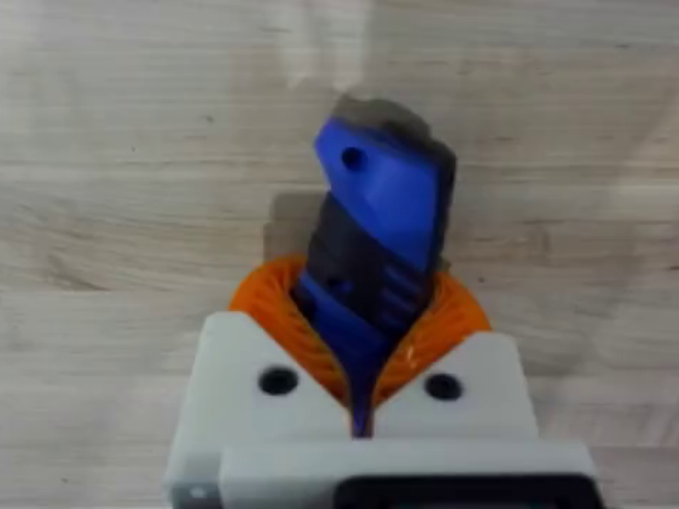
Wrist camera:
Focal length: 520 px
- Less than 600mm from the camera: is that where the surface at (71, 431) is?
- yes
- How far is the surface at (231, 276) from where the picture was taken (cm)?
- 20.8cm
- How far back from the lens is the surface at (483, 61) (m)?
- 0.168m
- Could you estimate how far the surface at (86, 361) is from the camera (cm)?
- 22.9cm
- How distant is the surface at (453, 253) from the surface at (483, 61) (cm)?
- 7.2cm
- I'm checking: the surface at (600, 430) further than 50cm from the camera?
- no
